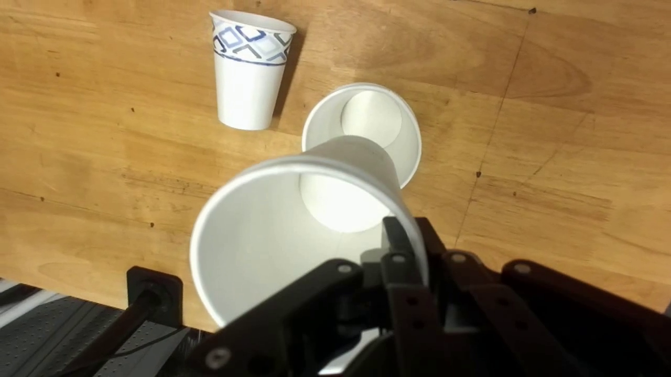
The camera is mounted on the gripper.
From the viewpoint of this photo, the standing cup located at 370,114 is thirty-seven centimetres away.
From the viewpoint of this photo, pixel 313,202 is twenty-four centimetres away.
From the viewpoint of this photo, the held cup located at 261,225 is twenty centimetres away.
From the viewpoint of this photo, pixel 72,215 is fifty-one centimetres away.
From the viewpoint of this photo, pixel 446,207 is forty-two centimetres away.
From the viewpoint of this photo, pixel 436,310 is nine centimetres away.
The distance from the camera to pixel 333,226 is twenty-five centimetres.
The distance from the camera to pixel 311,80 is thirty-nine centimetres.
